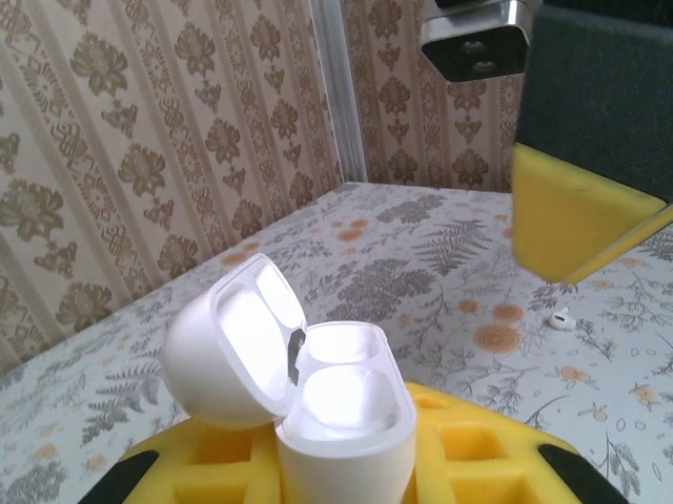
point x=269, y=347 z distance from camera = 7 cm
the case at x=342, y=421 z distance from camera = 6 cm
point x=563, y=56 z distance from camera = 10 cm
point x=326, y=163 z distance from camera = 85 cm
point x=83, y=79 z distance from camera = 49 cm
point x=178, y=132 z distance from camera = 59 cm
